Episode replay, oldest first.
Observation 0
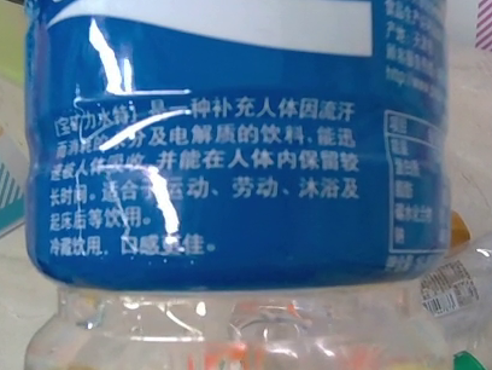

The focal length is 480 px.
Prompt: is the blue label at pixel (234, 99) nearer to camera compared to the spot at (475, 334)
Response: Yes.

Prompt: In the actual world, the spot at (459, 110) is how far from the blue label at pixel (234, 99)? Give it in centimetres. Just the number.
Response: 51

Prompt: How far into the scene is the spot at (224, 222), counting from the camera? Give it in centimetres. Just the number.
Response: 6

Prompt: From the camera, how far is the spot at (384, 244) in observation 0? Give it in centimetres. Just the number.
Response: 6

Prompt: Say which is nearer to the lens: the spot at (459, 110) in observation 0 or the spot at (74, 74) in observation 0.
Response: spot at (74, 74) in observation 0

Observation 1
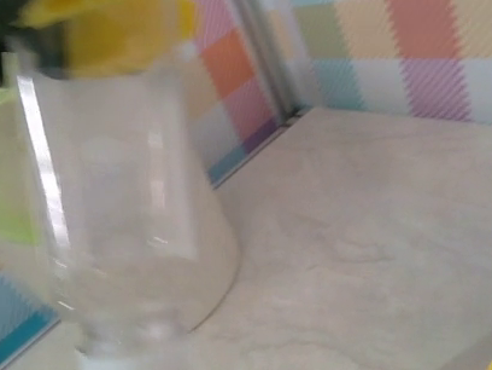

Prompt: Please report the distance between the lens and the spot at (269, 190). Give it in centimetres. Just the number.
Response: 67

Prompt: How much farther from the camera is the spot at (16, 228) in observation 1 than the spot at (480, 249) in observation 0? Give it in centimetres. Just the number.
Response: 8

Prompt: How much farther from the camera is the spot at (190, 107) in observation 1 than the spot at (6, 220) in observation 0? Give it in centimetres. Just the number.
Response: 15

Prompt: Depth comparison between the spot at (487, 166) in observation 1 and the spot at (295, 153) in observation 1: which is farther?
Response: spot at (295, 153) in observation 1

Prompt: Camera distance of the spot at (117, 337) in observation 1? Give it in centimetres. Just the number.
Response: 16

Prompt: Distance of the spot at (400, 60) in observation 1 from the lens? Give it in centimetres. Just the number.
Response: 65

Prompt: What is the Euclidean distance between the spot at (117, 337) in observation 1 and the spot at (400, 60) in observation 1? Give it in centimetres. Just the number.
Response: 60

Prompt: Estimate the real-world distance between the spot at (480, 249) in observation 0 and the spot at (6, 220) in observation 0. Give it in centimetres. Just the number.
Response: 58

